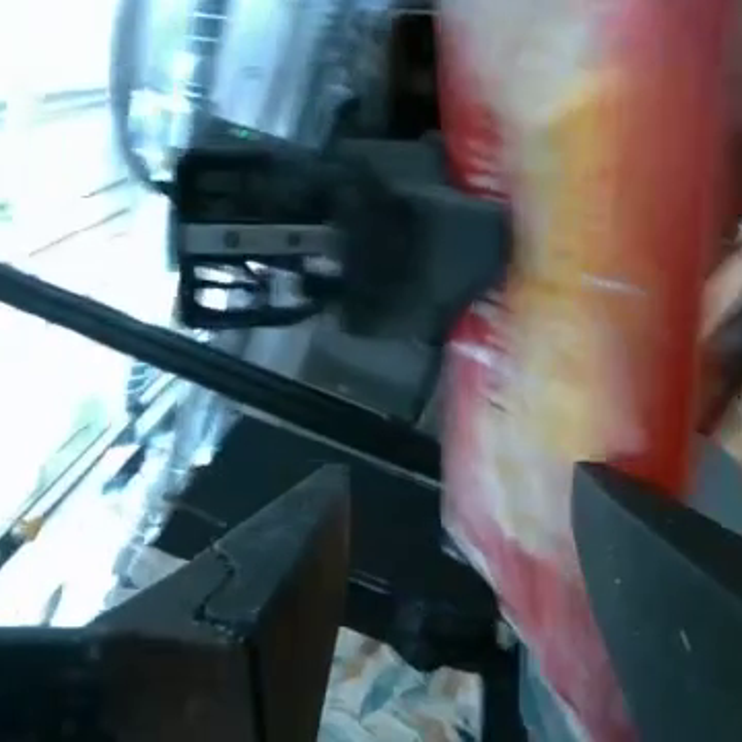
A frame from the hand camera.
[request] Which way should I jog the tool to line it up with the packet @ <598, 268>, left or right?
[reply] The answer is right.
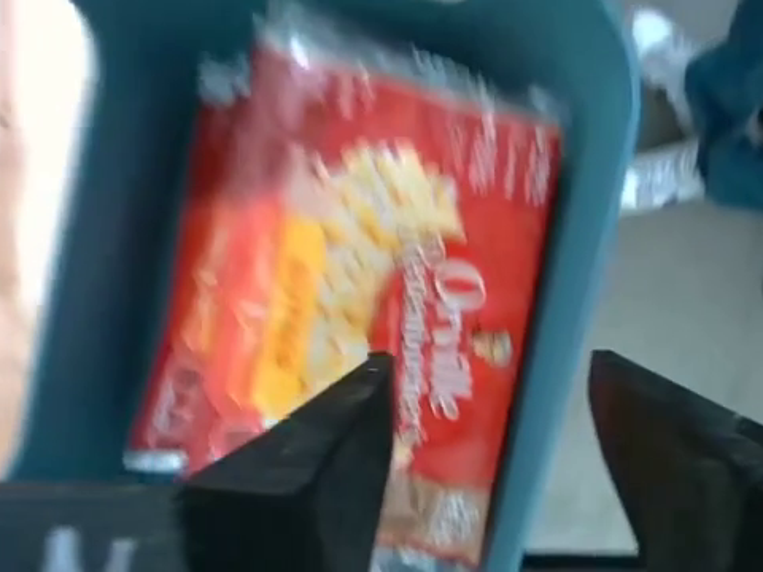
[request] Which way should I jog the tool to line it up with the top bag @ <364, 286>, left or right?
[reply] The answer is left.
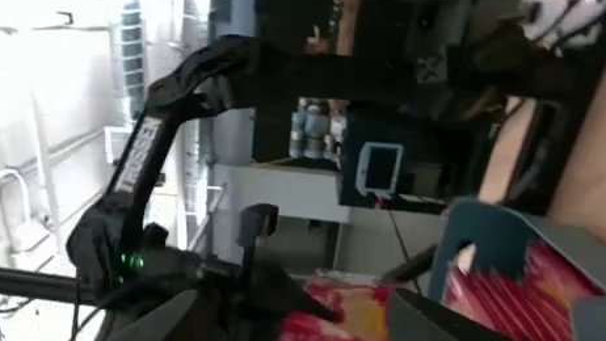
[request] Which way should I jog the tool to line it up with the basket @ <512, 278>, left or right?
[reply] The answer is right.
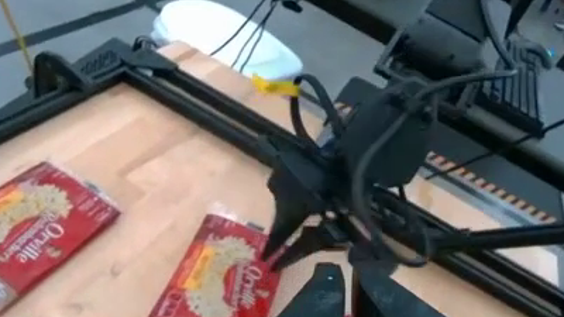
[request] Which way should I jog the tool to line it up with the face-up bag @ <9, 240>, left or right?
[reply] The answer is left.
